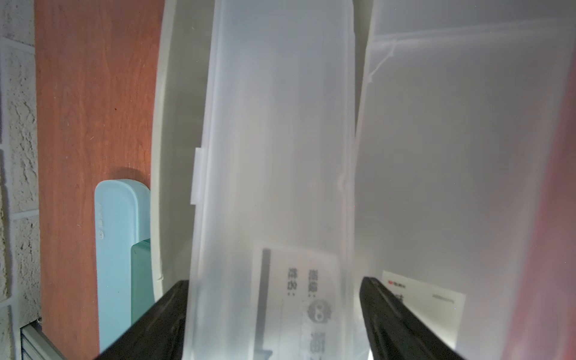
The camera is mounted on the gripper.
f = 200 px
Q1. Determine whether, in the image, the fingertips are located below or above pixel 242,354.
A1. Above

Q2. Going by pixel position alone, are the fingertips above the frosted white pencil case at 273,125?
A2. No

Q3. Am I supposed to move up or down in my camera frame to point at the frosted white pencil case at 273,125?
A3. Up

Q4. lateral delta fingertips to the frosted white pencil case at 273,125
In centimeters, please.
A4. Left: 0.4cm

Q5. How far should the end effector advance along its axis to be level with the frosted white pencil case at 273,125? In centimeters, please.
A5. 3.5cm

